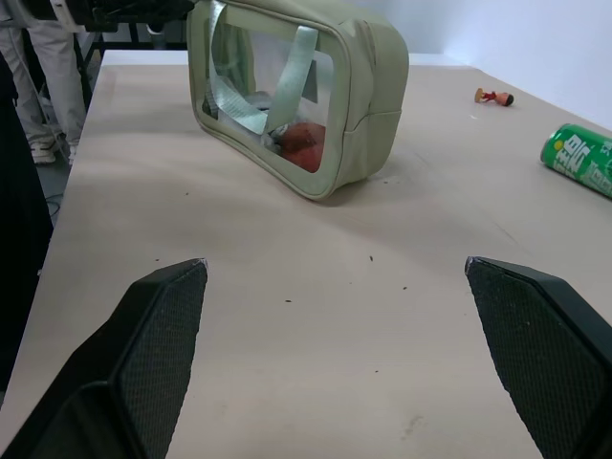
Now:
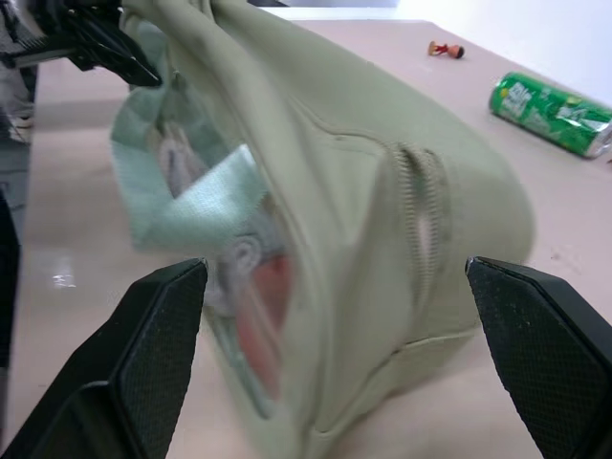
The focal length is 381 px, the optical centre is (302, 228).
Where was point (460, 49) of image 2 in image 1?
[509, 96]
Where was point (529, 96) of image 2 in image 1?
[587, 149]
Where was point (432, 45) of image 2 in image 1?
[479, 92]
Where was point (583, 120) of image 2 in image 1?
out of view
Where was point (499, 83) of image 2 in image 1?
[553, 135]
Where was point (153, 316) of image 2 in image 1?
on the gripper
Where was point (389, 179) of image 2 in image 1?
moved
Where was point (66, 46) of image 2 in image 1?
moved
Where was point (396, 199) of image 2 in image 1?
moved
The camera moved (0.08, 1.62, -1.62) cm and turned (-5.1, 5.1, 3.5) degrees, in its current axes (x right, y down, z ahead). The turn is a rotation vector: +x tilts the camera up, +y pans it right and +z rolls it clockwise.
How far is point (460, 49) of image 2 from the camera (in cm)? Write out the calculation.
Same point in image 1: (509, 96)
Lens distortion: small
Corrected for the turn = (509, 96) rotated by (5.1, -5.1, -3.5) degrees = (464, 52)
Shift in x = 464 - 460 = 4 px, too small to triangulate
Depth ~ 69.8 cm
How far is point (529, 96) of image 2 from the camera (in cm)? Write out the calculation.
Same point in image 1: (587, 149)
Lens distortion: small
Corrected for the turn = (587, 149) rotated by (5.1, -5.1, -3.5) degrees = (537, 103)
Shift in x = 537 - 529 = 8 px, too small to triangulate
Depth ~ 46.8 cm
